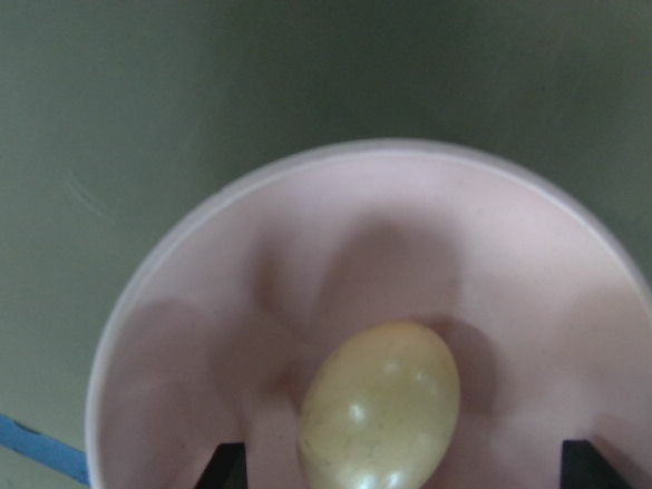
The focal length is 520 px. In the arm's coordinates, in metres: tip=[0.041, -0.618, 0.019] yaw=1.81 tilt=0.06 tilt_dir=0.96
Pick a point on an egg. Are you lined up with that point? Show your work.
Egg: pixel (382, 398)
Spot straight below the gripper: (399, 454)
Gap right in the image ~ -0.007 m
Gap up in the image ~ 0.025 m
Image right, in the arm's axes = (cos(yaw), sin(yaw)) = (cos(1.81), sin(1.81)) = (-0.237, 0.972)
Image up, in the arm's axes = (-sin(yaw), cos(yaw)) = (-0.972, -0.237)
Move = gap right * image right + gap up * image up = -0.007 * (-0.237, 0.972) + 0.025 * (-0.972, -0.237) = (-0.023, -0.013) m
New position = tip + move = (0.041, -0.618) + (-0.023, -0.013) = (0.018, -0.631) m
Distance to move = sqrt((-0.023)**2 + (-0.013)**2) = 0.026 m
Lined up (within 0.02 m)? 0.026 >= 0.02, so no
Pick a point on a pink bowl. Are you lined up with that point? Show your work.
Pink bowl: pixel (338, 240)
Spot straight below the gripper: (399, 454)
Gap right in the image ~ -0.019 m
Gap up in the image ~ 0.067 m
Image right, in the arm's axes = (cos(yaw), sin(yaw)) = (cos(1.81), sin(1.81)) = (-0.237, 0.972)
Image up, in the arm's axes = (-sin(yaw), cos(yaw)) = (-0.972, -0.237)
Move = gap right * image right + gap up * image up = -0.019 * (-0.237, 0.972) + 0.067 * (-0.972, -0.237) = (-0.061, -0.034) m
New position = tip + move = (0.041, -0.618) + (-0.061, -0.034) = (-0.020, -0.652) m
Distance to move = sqrt((-0.061)**2 + (-0.034)**2) = 0.070 m
Lined up (within 0.02 m)? 0.070 >= 0.02, so no
